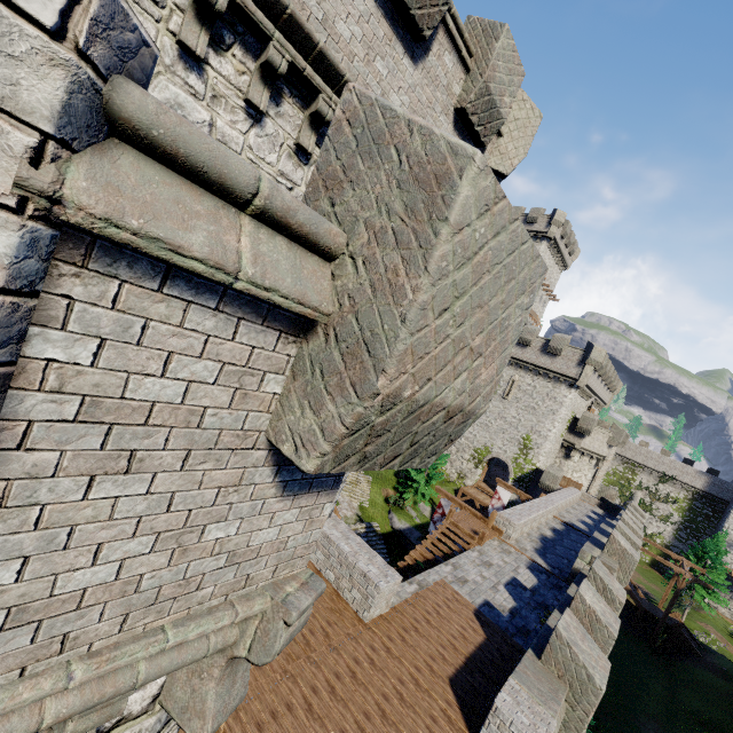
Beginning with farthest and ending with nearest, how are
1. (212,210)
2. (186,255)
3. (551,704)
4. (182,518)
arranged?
(551,704) → (182,518) → (212,210) → (186,255)

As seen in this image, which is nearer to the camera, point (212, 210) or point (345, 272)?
point (212, 210)

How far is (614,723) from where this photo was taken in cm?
2289

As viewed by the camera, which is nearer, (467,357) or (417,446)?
(467,357)

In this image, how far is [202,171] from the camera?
1.46 meters

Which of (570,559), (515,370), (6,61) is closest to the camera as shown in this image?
(6,61)

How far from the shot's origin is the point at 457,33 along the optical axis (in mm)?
7531

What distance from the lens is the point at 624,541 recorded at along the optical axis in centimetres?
1648

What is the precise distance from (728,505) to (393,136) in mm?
73084

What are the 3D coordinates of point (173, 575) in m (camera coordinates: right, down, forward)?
(-1.10, 1.19, 2.09)

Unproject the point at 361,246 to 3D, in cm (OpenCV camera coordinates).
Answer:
(-3, -65, 200)

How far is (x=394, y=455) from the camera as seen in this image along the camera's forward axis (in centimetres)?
240

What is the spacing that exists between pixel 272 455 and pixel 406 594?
10550mm

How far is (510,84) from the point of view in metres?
8.39

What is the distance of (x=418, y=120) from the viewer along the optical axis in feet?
6.39

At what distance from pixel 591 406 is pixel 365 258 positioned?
49.6m

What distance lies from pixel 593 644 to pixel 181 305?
12.0m

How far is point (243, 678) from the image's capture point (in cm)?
314

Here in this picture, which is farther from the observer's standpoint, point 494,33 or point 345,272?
point 494,33

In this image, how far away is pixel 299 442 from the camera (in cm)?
201

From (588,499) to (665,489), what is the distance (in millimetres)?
32628

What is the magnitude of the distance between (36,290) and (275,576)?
2.47m

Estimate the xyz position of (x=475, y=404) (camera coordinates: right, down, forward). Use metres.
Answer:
(0.77, 0.27, 2.58)
